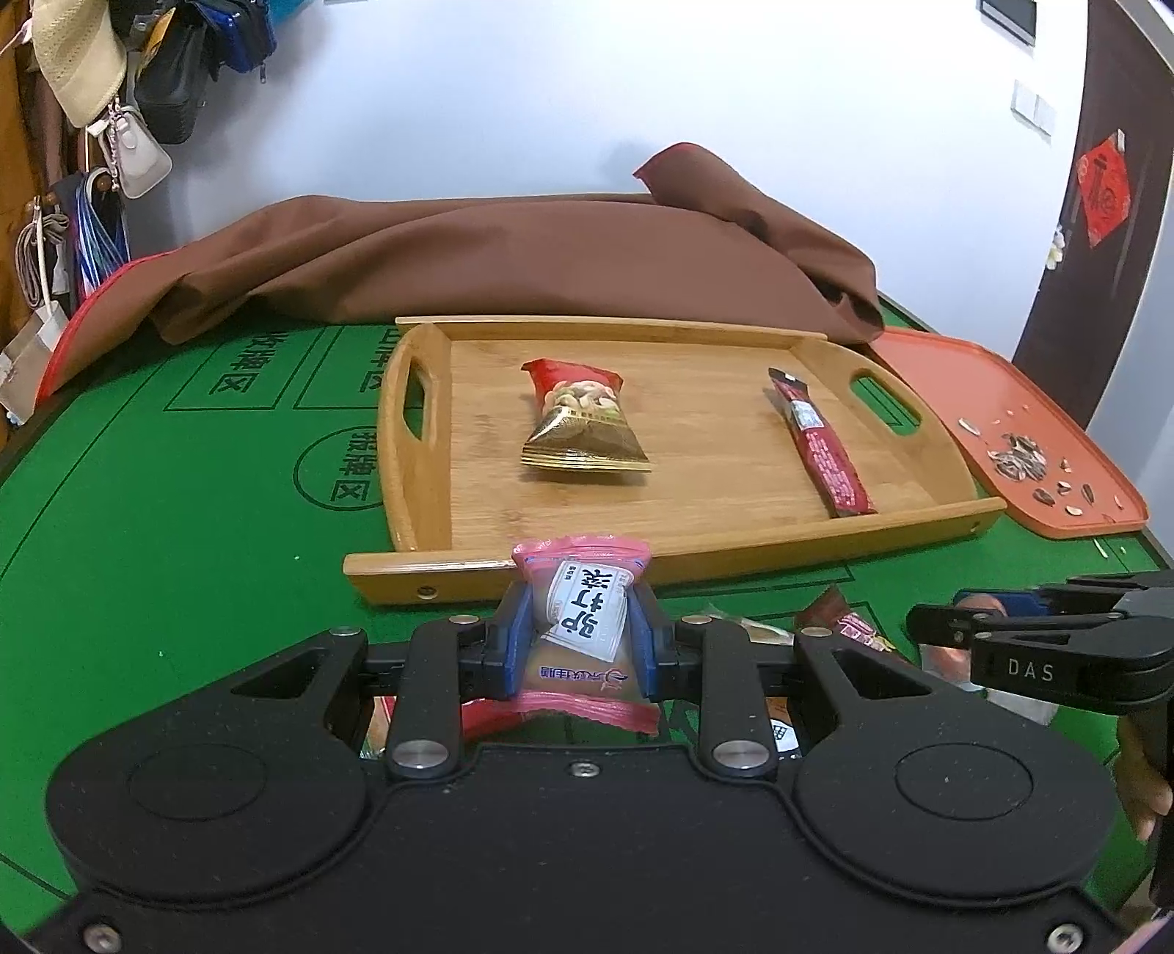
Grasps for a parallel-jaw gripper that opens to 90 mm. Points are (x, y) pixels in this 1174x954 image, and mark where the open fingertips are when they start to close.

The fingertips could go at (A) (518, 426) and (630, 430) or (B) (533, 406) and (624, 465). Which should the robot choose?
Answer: A

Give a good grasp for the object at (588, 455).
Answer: [[503, 432], [641, 427]]

